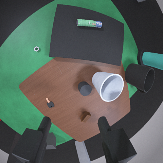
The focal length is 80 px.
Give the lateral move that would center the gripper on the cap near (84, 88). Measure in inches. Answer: 1.1 to the right
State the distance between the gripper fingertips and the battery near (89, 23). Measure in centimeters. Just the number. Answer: 21.8
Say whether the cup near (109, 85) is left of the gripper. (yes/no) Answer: no
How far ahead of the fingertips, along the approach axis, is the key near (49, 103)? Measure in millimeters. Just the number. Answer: 124
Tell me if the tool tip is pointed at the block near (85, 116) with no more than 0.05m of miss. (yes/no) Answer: no
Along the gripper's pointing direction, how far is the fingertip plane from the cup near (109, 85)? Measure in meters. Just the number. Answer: 0.131
